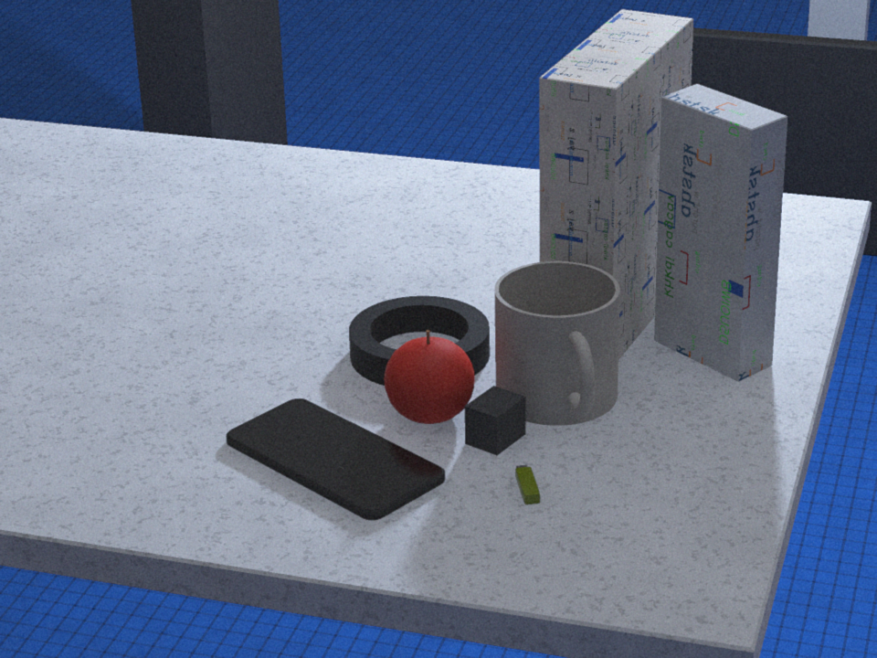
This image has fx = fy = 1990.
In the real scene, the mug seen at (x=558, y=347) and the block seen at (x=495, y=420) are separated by 7 centimetres, point to point.
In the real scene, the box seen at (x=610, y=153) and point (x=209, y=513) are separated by 38 centimetres, point to point.
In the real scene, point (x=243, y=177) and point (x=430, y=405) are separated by 51 centimetres, point to point.
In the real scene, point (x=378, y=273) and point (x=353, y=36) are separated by 315 centimetres, point to point.
